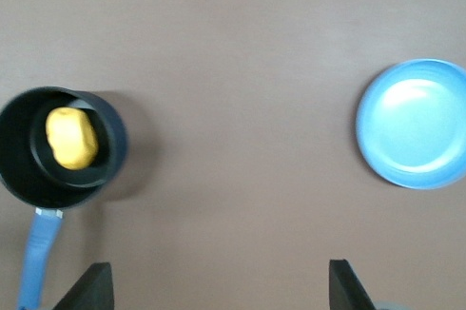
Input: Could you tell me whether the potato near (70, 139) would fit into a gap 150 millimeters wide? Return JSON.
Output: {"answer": true}
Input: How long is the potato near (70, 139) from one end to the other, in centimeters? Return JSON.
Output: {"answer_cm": 9.5}
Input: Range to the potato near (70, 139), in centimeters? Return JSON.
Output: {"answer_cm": 53.1}
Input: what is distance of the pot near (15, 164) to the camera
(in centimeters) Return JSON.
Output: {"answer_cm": 54.6}
